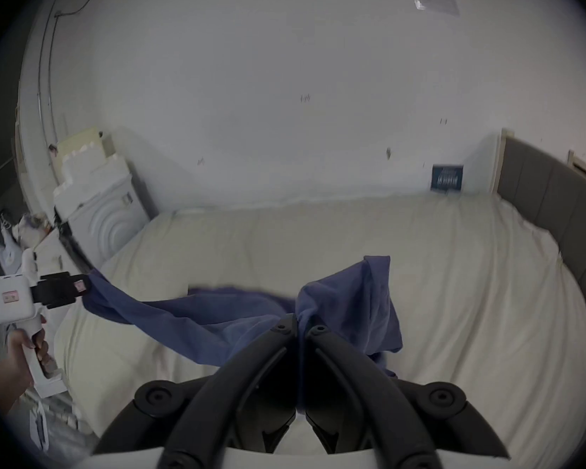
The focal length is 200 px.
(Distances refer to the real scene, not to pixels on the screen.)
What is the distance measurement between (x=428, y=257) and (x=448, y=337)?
0.792 ft

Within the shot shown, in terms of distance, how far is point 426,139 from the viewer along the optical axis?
2.279 ft

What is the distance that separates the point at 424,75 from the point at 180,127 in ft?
4.094

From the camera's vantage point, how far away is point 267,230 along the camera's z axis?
73.9 cm

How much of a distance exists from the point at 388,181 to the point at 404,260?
1.712ft

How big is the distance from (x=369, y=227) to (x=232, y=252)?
0.467 metres

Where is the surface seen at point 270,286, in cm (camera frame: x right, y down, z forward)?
(-5.8, 13.5, 50.5)

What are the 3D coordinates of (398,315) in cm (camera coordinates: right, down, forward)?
(21.7, 17.0, 35.7)

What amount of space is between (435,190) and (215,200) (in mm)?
1209

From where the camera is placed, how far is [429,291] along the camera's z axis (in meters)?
0.376

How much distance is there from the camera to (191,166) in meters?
1.044

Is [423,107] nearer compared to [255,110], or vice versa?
[423,107]

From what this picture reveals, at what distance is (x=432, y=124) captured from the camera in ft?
2.121

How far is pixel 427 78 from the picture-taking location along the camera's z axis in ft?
1.759

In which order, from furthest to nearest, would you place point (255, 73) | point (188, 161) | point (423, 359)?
point (188, 161) > point (255, 73) > point (423, 359)

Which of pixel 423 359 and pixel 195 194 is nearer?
pixel 423 359

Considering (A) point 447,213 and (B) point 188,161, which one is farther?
(B) point 188,161

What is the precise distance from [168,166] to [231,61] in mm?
745

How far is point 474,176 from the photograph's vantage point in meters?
0.702

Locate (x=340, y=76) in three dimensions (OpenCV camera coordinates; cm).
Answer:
(18.7, -65.0, 64.1)

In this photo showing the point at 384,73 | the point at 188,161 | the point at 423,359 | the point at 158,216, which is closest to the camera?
the point at 423,359

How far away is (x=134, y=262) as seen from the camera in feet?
2.392

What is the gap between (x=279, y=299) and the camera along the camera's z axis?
0.464 m
